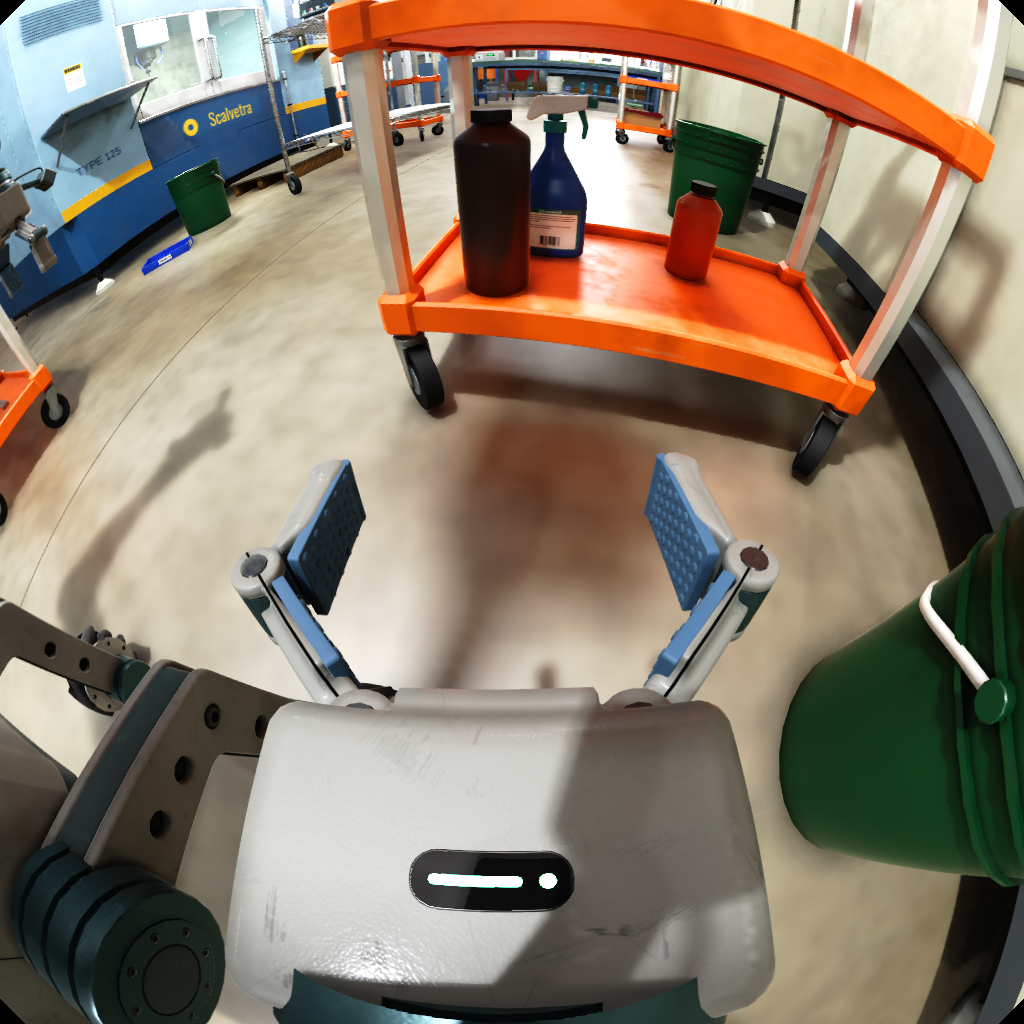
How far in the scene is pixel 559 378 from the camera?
64.7 cm

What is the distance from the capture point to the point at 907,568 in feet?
1.480

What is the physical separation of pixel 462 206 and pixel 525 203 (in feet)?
0.247

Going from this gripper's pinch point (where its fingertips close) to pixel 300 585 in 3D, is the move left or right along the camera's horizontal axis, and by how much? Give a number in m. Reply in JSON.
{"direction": "left", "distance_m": 0.056}

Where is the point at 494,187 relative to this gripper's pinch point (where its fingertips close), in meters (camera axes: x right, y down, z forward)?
(-0.017, -0.355, 0.245)

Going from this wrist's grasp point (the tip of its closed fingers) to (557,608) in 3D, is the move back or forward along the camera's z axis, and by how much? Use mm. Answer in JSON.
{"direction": "forward", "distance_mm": 312}

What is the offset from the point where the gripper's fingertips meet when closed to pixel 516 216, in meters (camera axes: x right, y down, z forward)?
(0.008, -0.341, 0.285)

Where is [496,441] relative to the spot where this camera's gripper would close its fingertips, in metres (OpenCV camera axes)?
(-0.018, -0.087, 0.440)

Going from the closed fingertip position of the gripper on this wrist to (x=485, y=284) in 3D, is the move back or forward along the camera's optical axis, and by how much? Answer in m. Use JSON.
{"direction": "forward", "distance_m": 0.360}

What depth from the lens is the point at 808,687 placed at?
357mm

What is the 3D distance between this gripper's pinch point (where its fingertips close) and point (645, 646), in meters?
0.355

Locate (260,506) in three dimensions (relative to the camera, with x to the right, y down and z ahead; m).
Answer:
(-0.351, -0.008, 0.524)

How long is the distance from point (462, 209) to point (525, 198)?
76 mm

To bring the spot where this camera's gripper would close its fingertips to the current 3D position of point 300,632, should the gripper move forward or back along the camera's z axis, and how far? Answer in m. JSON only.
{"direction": "back", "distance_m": 0.057}

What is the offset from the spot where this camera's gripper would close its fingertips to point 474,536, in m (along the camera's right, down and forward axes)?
(-0.041, 0.038, 0.361)

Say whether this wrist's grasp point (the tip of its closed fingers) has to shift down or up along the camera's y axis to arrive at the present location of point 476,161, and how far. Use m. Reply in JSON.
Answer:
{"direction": "up", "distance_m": 0.375}

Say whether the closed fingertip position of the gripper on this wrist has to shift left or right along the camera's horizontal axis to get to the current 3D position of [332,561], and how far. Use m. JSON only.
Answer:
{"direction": "left", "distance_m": 0.049}

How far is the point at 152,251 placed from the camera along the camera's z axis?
149.1cm

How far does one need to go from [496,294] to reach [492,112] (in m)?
0.241

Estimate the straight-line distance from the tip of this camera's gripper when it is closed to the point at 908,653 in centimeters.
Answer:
33.5
